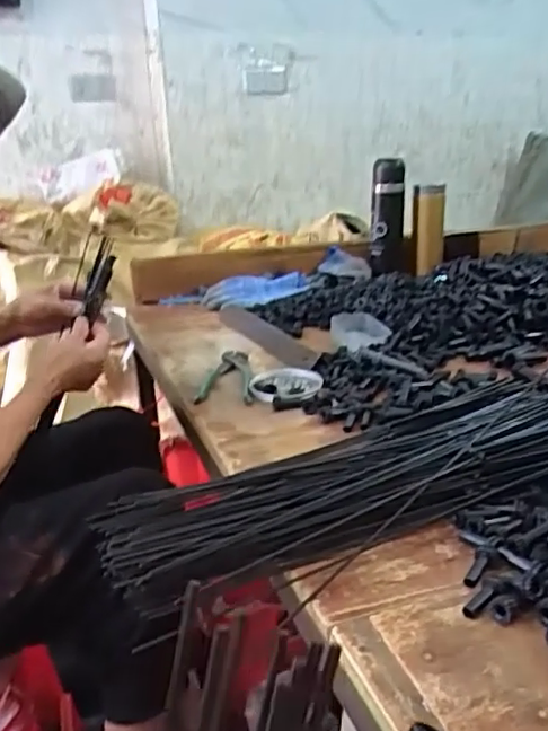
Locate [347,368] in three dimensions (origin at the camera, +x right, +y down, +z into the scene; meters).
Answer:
(0.095, 0.004, 0.865)

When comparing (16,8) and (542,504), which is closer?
(542,504)

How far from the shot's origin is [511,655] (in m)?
0.427

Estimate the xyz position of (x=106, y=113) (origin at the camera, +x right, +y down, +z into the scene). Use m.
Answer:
(-0.613, -0.923, 2.522)

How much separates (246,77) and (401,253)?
5.451 ft

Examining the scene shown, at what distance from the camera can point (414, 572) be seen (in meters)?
0.508

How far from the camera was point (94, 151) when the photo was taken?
2.617m

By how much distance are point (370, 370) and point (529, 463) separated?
11.65 inches

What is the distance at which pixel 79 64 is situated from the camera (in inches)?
97.29

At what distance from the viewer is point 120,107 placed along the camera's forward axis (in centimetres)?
245.2

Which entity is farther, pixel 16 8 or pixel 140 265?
pixel 16 8

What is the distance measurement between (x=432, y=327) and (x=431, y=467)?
409mm

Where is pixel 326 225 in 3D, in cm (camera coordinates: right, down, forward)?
(18.0, -48.1, 233.6)

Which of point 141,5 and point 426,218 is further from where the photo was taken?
point 141,5

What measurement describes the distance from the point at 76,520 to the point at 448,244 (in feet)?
3.201

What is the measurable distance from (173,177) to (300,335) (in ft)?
5.727

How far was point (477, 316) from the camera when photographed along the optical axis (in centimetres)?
98.1

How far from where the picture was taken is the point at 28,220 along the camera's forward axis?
214.3 cm

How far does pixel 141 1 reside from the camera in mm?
2461

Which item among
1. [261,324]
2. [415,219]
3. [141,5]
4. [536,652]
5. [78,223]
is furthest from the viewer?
[141,5]

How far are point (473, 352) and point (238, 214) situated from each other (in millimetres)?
1868

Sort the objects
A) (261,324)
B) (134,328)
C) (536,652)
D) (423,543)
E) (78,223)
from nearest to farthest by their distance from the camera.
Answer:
(536,652) < (423,543) < (261,324) < (134,328) < (78,223)

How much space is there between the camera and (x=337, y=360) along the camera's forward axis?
87.9 centimetres
